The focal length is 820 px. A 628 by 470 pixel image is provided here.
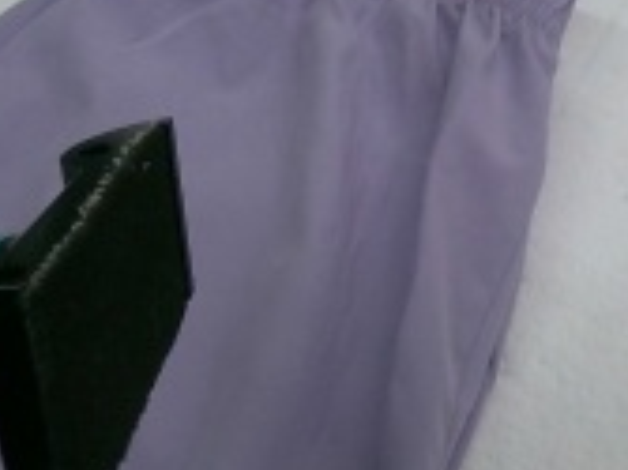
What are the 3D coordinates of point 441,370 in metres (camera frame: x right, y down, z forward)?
(0.029, 0.030, 0.181)

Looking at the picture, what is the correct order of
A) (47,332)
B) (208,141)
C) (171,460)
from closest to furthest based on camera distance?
1. (47,332)
2. (171,460)
3. (208,141)

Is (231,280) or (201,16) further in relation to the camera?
(201,16)

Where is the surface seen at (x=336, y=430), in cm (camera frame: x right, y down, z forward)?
(0.5, 4.3, 18.1)

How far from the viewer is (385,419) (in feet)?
0.59

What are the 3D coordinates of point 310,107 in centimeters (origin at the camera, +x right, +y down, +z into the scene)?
(-0.1, -3.4, 22.0)

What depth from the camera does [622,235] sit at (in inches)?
7.83

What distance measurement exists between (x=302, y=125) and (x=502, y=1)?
0.226 feet

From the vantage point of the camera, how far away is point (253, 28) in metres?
0.24

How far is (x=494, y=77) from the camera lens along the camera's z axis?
215mm

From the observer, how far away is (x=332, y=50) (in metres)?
0.23

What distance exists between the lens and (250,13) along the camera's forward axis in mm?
245

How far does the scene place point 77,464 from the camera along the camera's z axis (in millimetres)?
80

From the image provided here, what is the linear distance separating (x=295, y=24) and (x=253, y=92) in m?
0.03

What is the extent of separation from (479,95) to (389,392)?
81 millimetres

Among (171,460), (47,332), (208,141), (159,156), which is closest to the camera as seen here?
(47,332)

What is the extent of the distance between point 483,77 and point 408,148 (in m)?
0.03

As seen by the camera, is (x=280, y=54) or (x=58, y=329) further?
(x=280, y=54)

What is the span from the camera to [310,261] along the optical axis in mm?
201

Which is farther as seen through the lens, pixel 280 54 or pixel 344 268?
pixel 280 54

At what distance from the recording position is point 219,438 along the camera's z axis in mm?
184

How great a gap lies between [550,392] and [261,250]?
77mm
